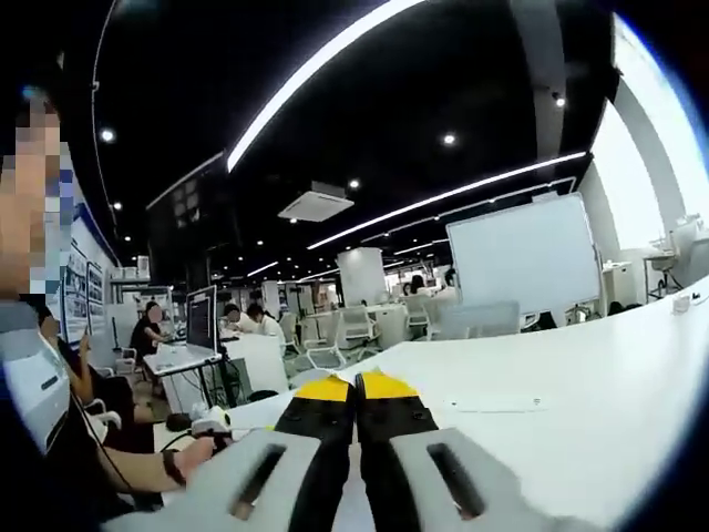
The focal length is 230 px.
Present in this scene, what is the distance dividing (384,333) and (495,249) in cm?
280.1

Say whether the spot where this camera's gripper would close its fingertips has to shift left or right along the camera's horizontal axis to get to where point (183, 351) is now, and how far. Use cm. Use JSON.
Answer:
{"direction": "left", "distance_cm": 69.1}

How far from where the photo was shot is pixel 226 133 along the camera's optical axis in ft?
6.482

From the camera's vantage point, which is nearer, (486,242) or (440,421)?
(440,421)

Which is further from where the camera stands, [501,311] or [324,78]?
[324,78]

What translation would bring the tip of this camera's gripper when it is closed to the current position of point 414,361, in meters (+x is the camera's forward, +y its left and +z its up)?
(0.702, -0.218, -0.302)

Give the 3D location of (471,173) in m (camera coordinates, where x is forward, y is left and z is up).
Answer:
(3.596, -2.095, 1.729)

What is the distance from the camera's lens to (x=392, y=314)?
367.1 centimetres

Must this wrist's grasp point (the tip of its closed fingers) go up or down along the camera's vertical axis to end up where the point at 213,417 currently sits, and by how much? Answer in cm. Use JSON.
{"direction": "down", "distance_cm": 19.8}

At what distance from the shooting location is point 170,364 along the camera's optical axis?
529 millimetres

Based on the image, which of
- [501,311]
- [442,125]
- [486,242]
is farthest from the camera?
[442,125]

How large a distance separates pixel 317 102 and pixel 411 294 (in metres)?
3.352

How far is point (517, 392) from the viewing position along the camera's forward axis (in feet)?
1.259

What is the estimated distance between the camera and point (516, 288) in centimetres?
104.3

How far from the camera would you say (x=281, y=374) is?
2.127 m

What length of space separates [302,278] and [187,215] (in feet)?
15.217

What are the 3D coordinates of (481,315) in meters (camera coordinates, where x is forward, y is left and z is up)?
(1.030, -0.628, -0.231)

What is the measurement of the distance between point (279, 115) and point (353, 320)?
3157 mm

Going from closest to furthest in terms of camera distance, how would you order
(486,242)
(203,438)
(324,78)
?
(203,438) → (486,242) → (324,78)

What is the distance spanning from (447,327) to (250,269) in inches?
203.30

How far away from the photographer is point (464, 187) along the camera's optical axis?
3768mm

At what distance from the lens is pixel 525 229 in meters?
1.010

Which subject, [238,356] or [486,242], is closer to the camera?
[486,242]

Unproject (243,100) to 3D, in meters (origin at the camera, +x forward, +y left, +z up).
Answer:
(1.632, 1.092, 1.643)

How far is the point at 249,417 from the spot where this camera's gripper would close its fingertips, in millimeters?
578

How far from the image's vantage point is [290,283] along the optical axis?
17.355ft

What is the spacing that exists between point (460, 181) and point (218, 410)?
15.069 ft
